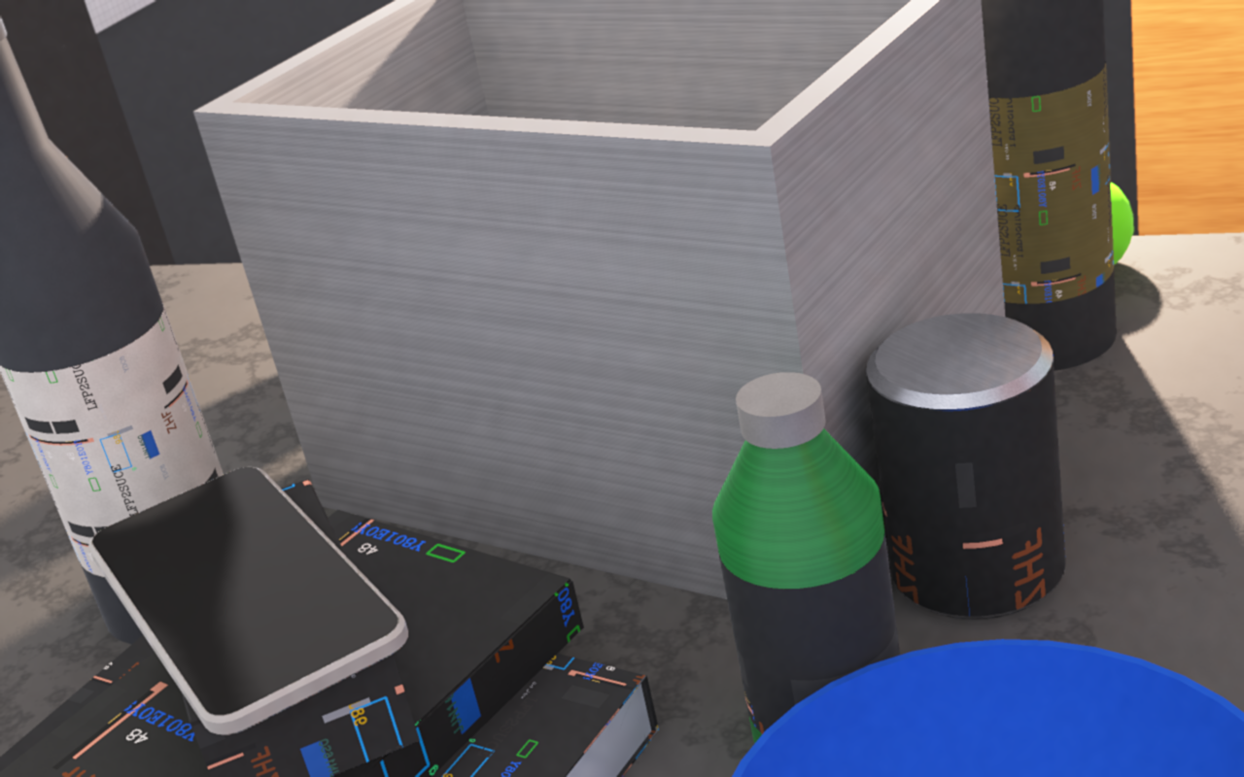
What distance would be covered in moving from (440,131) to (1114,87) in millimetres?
2697

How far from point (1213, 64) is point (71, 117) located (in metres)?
1.86

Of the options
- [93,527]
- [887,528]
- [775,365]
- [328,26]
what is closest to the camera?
[775,365]

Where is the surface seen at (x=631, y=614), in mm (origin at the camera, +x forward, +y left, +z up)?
(746, -4, -101)

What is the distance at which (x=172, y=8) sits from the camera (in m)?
4.99

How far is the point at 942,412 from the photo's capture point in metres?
0.65

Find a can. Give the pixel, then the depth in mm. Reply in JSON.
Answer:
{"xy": [969, 463], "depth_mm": 657}

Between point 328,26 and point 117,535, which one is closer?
point 117,535

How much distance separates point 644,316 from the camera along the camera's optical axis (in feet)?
2.24

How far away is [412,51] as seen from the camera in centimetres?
86.8

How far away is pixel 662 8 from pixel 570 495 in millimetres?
250

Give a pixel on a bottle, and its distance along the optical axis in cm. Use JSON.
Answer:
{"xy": [800, 552], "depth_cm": 58.2}

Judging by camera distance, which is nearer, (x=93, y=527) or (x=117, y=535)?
(x=117, y=535)

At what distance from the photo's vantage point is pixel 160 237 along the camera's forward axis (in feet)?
9.96

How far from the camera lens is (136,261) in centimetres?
72.9

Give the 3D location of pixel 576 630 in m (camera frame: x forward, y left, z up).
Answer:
(0.691, 0.019, -0.100)

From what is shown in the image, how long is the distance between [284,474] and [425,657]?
0.927 feet

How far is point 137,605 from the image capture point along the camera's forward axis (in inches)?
24.54

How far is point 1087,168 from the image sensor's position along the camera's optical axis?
0.81 metres
